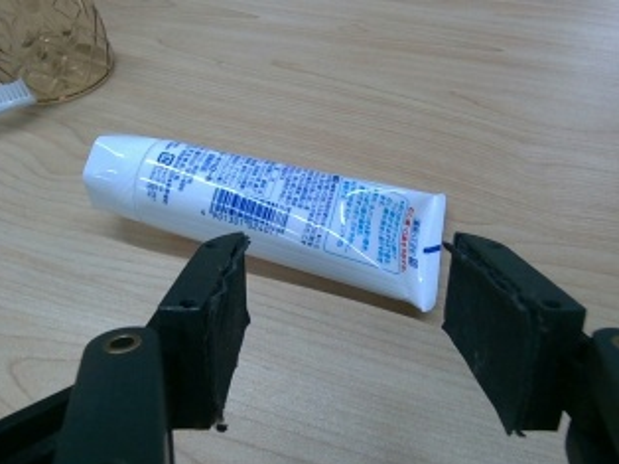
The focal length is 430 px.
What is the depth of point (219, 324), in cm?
7.6
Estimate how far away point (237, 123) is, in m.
0.249
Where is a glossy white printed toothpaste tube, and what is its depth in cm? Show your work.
Pixel: (269, 212)
Edges: (84, 184), (440, 254)
Size in the image = √((440 − 84)² + (254 − 184)²) = 363 px
True size ≈ 15.4 cm
Depth = focal length × true size ÷ size in the image = 430 × 15.4 ÷ 363 = 18.2 cm
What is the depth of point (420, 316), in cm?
17.3
